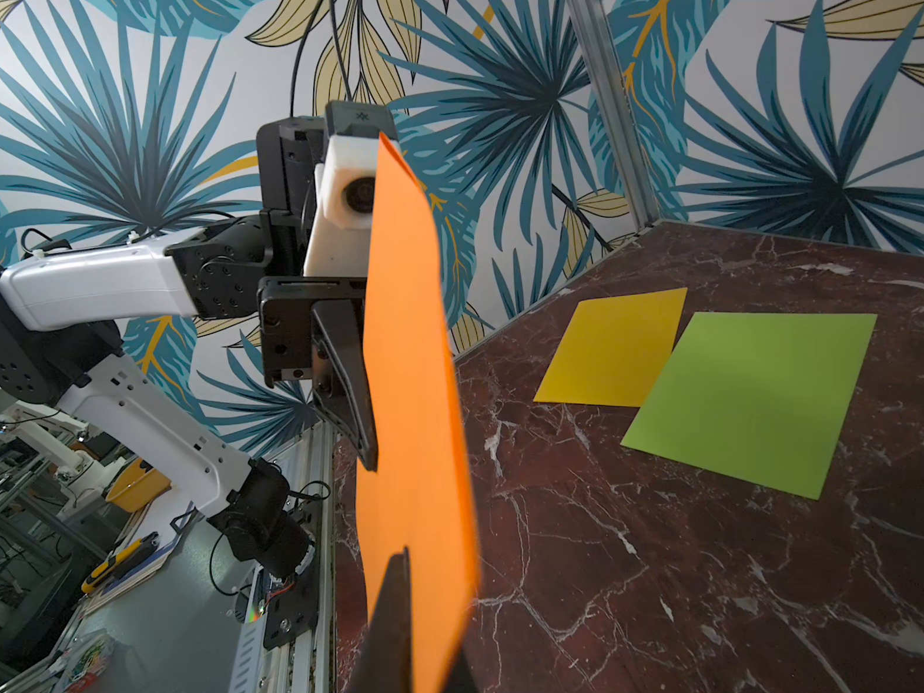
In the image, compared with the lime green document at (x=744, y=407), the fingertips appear lower.
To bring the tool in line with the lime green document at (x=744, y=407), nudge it right.
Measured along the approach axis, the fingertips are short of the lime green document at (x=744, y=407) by 0.255m.
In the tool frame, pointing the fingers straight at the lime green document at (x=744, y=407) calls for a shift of 0.320m right and 0.129m down.
